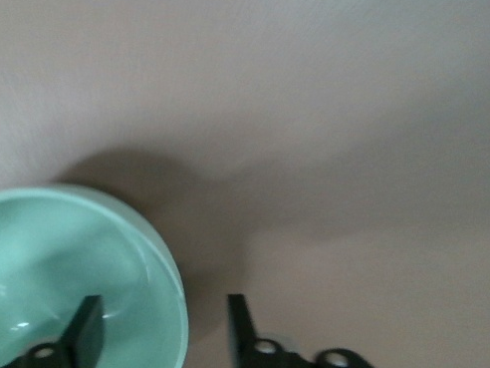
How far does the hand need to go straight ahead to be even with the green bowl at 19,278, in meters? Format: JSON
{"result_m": 0.043}
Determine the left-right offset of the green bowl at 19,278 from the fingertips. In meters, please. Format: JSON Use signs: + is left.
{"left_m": 0.081}
